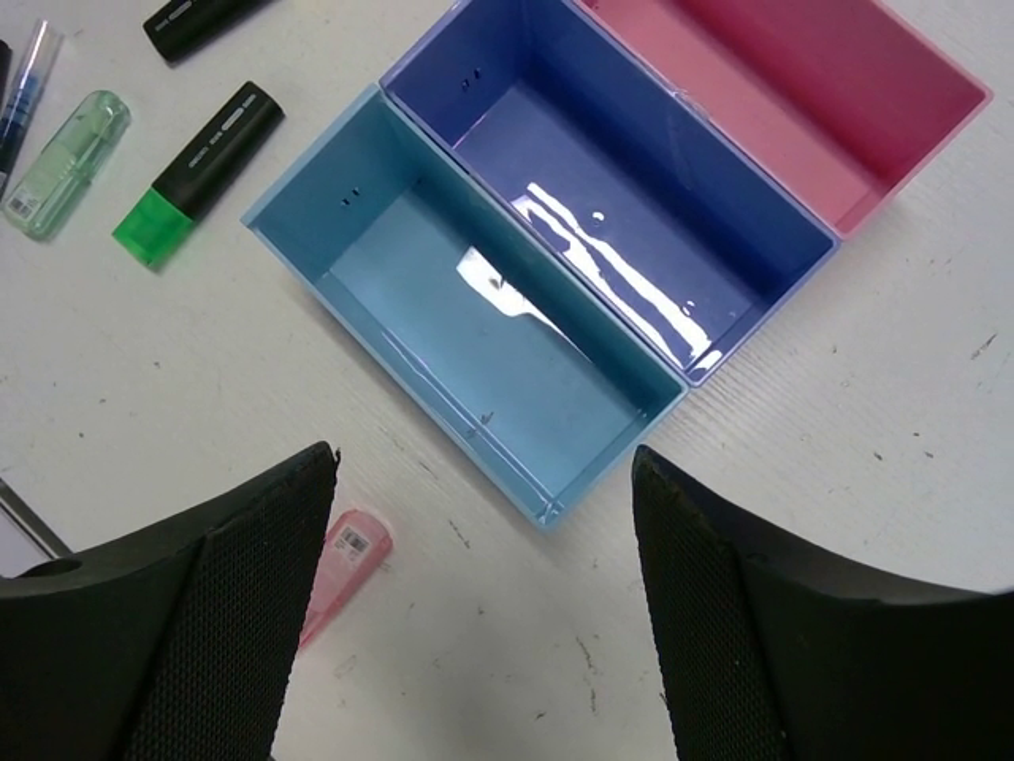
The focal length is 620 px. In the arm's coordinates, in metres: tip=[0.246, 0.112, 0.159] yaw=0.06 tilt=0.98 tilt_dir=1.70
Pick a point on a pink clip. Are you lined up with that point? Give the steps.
Pink clip: pixel (339, 571)
Spot straight below the gripper: (523, 452)
Error right in the picture ≈ -0.085 m
Error up in the picture ≈ -0.057 m
Picture right, in the arm's axes = (cos(yaw), sin(yaw)) = (cos(0.06), sin(0.06)) = (0.998, 0.060)
Picture up, in the arm's axes = (-sin(yaw), cos(yaw)) = (-0.060, 0.998)
Move = error right · picture right + error up · picture up = -0.085 · (0.998, 0.060) + (-0.057) · (-0.060, 0.998) = (-0.081, -0.062) m
Target = tip + move = (0.246, 0.112) + (-0.081, -0.062) = (0.165, 0.050) m
Length of the move = √((-0.081)² + (-0.062)²) = 0.102 m
Lined up (within 0.02 m)? 0.102 ≥ 0.02, so no
